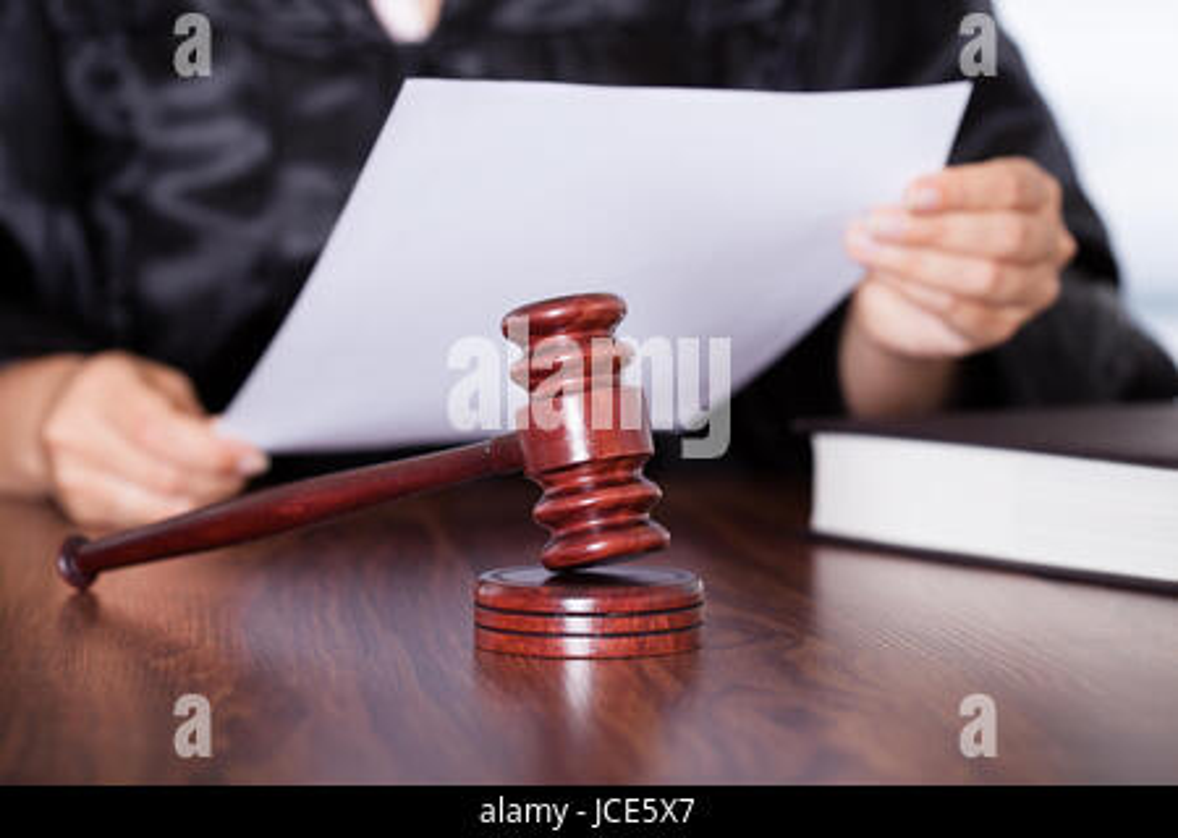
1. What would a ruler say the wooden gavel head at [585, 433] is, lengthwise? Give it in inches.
3.8 inches
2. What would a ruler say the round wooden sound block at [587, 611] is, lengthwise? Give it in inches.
3.2 inches
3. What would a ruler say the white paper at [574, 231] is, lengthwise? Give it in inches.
13.3 inches
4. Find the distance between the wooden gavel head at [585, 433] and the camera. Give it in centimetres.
74.3 centimetres
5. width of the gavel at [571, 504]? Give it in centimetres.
11.8 centimetres
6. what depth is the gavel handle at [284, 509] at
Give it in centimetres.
80.4 centimetres
